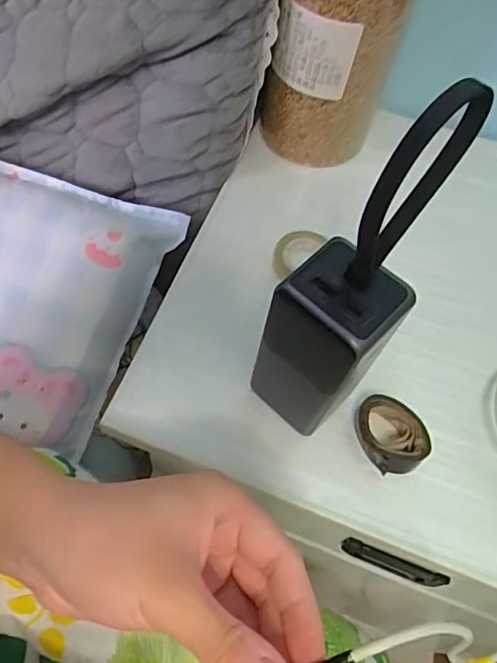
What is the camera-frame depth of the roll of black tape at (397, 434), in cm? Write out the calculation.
Edges: (364, 399), (417, 466)
True span across the view: about 5.5 cm
Apparent span = sqrt((417 - 364)^2 + (466 - 399)^2) = 85 px
Focal length: about 530 px
Distance = focal length * true span / apparent span = 530 * 5.5 / 85 = 34.3 cm
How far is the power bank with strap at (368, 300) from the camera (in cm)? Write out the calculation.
Edges: (491, 88), (266, 404)
True span across the view: about 19.8 cm
Apparent span = sqrt((491 - 266)^2 + (404 - 88)^2) = 388 px
Distance = focal length * true span / apparent span = 530 * 19.8 / 388 = 27.0 cm
